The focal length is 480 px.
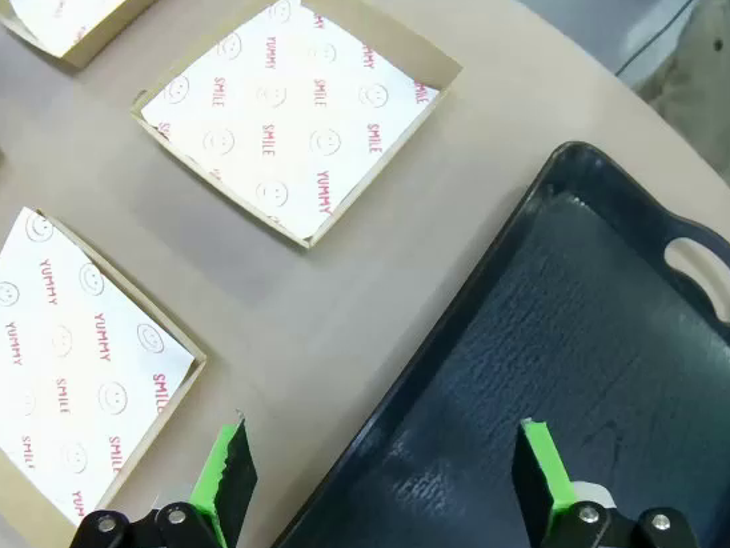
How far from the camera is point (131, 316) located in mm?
234

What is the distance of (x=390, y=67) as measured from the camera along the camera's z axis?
0.279 meters

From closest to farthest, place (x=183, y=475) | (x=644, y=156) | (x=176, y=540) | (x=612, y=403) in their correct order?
(x=176, y=540)
(x=183, y=475)
(x=612, y=403)
(x=644, y=156)

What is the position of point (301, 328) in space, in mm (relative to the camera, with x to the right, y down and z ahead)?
(-33, 28, 245)

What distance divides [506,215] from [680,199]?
143 millimetres

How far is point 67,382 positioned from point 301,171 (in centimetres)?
17.5

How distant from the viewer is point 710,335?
0.273 metres

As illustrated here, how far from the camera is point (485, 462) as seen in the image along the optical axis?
0.238 m

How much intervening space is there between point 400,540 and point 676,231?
24.8cm

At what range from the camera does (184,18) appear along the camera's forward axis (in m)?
0.281

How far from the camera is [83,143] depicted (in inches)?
10.08

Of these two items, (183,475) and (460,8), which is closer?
(183,475)

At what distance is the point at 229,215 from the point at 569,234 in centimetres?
19.8

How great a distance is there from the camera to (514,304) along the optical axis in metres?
0.260

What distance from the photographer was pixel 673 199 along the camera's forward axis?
0.289 meters

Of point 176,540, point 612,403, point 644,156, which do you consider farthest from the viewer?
point 644,156

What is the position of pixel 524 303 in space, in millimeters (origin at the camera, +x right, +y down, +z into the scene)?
(89, 16, 260)

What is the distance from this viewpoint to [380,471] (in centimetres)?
23.1

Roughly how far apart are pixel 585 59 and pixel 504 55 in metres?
0.067

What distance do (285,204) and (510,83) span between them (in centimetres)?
16.7

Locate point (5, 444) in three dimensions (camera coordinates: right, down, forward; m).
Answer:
(-0.210, 0.095, 0.214)

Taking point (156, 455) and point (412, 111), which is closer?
point (156, 455)
